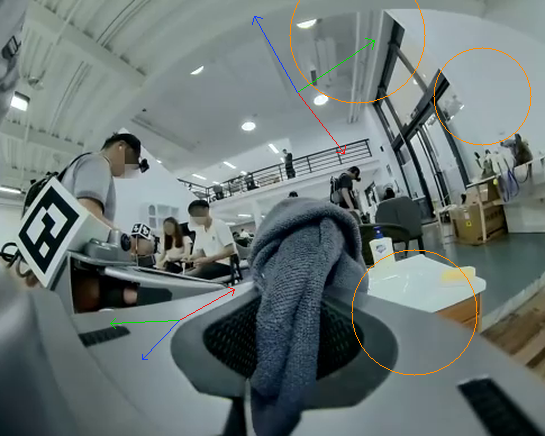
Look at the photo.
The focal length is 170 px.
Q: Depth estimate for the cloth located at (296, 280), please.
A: 0.08 m
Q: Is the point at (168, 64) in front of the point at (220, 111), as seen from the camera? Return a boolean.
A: true
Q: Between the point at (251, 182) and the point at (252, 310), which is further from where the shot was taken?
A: the point at (251, 182)
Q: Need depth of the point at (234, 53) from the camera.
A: 3.03 m
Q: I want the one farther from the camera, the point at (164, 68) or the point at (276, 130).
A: the point at (276, 130)
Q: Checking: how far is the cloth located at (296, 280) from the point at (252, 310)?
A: 0.03 m
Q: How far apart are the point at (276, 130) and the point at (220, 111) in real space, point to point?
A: 2.22 m
